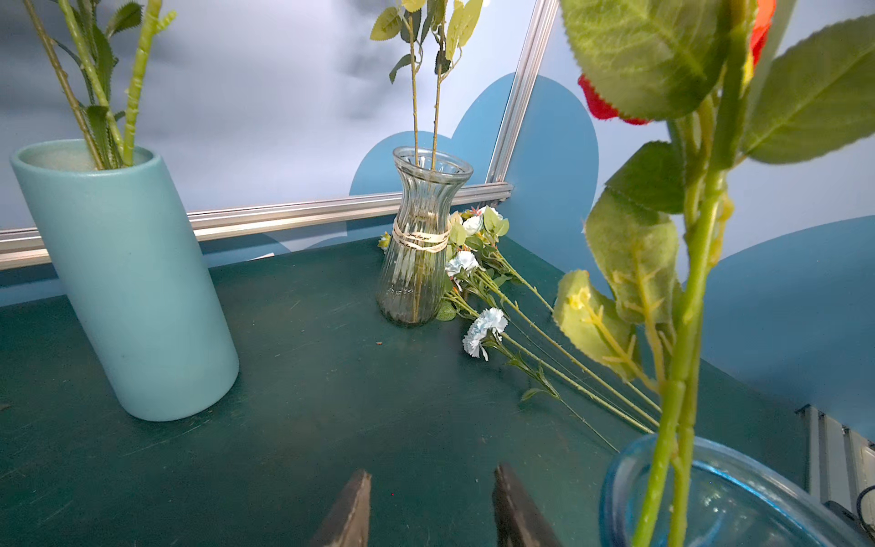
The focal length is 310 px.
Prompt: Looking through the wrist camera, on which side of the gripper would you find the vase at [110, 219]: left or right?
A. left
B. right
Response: A

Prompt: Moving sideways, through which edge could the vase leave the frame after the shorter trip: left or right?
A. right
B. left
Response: B

